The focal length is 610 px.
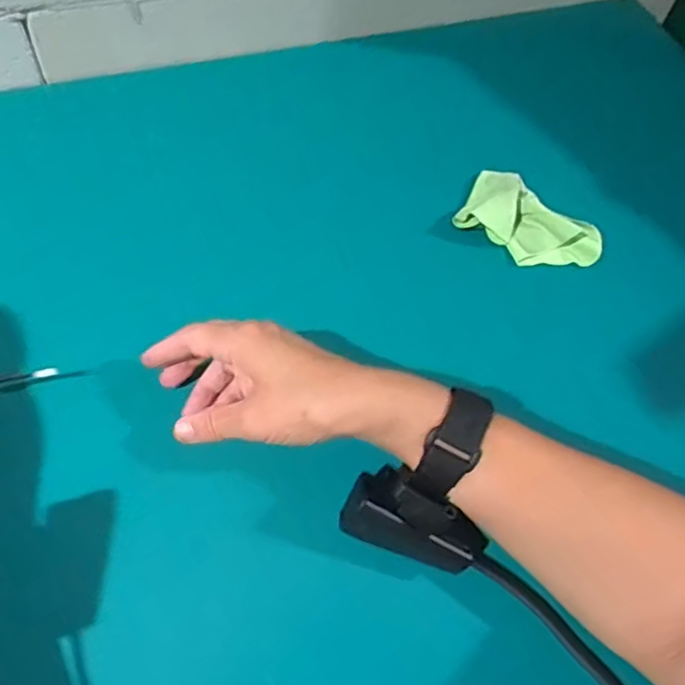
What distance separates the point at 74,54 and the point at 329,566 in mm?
486

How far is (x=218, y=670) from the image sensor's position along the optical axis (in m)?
0.324

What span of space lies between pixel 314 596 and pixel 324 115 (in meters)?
0.432

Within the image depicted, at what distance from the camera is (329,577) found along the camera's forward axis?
0.349m

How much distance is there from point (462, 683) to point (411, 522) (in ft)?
0.304

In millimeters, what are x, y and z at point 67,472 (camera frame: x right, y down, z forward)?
(-169, 80, 360)

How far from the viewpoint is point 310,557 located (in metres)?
0.352

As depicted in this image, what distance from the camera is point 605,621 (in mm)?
315

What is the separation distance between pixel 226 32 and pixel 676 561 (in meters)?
0.547

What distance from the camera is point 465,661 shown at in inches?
12.95

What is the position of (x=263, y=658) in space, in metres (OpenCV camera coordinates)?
(-0.045, 0.177, 0.331)

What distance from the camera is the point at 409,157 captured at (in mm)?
555

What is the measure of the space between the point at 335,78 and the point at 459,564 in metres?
0.464

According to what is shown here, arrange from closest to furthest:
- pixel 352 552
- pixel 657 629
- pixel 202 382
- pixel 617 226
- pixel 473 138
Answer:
1. pixel 657 629
2. pixel 352 552
3. pixel 202 382
4. pixel 617 226
5. pixel 473 138

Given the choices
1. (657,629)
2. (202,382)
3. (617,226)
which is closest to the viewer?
(657,629)

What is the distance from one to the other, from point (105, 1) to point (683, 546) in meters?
0.570

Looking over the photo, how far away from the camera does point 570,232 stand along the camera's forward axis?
47.9 centimetres

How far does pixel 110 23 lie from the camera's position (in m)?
0.530

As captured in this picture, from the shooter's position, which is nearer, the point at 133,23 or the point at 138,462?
the point at 138,462

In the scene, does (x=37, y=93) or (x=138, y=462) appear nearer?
(x=138, y=462)

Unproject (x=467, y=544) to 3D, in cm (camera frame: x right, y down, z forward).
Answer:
(6.7, 11.0, 33.0)

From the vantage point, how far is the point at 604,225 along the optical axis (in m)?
0.487

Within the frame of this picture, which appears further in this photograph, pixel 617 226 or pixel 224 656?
pixel 617 226
